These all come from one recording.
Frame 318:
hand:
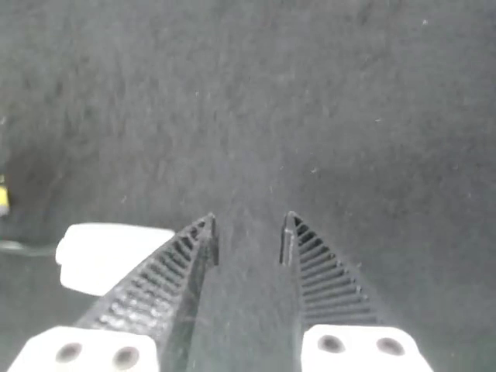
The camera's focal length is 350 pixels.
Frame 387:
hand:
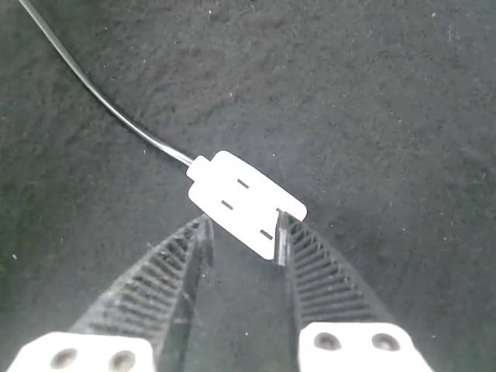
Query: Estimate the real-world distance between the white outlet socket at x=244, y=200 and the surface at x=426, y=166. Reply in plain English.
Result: approx 0.097m
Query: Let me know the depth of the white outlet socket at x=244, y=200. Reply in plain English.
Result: The white outlet socket at x=244, y=200 sits about 0.158m away.
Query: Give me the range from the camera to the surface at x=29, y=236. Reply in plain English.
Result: 0.170m or so.
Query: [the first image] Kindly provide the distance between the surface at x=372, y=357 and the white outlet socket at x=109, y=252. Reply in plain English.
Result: About 0.125m apart.
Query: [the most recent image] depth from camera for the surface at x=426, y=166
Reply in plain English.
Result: Roughly 0.180m.
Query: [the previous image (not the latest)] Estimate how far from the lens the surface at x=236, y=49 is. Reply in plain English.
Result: Roughly 0.173m.
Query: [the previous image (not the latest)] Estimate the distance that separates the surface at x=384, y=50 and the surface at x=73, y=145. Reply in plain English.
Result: Somewhere around 0.160m.
